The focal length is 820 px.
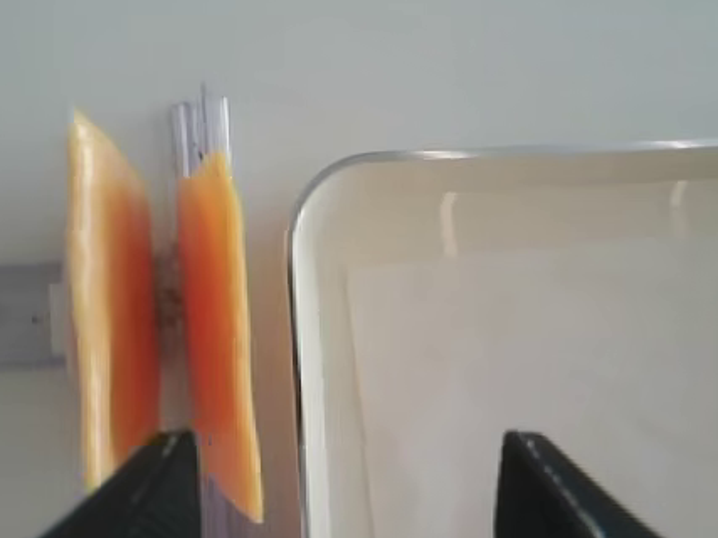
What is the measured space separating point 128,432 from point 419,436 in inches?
4.59

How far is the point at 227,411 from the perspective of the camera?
7.48 inches

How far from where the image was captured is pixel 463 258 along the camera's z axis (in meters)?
0.286

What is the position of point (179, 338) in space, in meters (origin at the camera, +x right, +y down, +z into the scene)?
(-0.059, 0.023, 0.271)

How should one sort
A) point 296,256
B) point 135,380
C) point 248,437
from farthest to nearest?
point 296,256 → point 135,380 → point 248,437

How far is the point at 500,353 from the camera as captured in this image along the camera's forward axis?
0.939 feet

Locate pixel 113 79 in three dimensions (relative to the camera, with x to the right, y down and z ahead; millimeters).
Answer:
(-81, -63, 273)

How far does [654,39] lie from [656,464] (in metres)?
0.148

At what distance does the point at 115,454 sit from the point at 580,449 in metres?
0.171

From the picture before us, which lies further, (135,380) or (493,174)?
(493,174)

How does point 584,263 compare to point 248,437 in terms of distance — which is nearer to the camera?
point 248,437

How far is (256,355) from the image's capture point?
0.908ft

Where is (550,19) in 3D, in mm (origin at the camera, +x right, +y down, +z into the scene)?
(66, -86, 287)

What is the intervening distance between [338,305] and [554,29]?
12.0cm

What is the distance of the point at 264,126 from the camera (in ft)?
0.910

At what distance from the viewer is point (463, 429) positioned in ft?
0.932

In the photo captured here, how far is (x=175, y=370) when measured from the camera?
27.2 centimetres

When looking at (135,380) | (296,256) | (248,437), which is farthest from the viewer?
(296,256)

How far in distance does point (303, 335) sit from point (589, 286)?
0.102 metres

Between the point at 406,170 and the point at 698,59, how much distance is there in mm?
111

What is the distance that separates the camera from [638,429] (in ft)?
0.949

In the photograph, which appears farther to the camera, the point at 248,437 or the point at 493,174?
the point at 493,174

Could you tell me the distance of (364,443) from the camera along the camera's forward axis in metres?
0.280
